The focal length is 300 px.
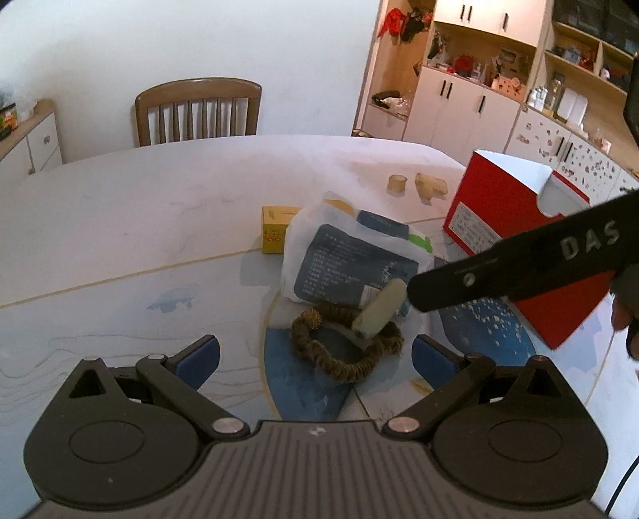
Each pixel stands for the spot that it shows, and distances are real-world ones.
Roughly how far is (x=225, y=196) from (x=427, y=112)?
2.477m

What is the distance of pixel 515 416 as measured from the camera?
53 millimetres

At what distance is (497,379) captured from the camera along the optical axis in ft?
0.253

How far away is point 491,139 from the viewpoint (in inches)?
69.08

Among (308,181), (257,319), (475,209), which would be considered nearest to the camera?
(257,319)

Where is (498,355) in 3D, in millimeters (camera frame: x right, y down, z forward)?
(156, 77, 215)

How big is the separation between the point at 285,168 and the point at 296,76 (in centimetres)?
90.4

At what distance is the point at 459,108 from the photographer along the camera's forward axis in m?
1.906

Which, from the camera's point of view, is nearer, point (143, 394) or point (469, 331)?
point (143, 394)

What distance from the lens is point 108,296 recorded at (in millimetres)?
196

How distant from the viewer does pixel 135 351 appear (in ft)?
0.554

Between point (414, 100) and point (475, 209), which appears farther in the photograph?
point (414, 100)

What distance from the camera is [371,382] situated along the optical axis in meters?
0.186

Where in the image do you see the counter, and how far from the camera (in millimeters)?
(139, 223), 266 millimeters

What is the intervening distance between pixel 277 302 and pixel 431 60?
9.107 feet

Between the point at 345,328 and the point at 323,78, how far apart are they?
1.226m

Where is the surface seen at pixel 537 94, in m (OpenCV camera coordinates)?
(1.517, -1.183, 1.367)

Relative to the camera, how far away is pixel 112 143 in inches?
33.41
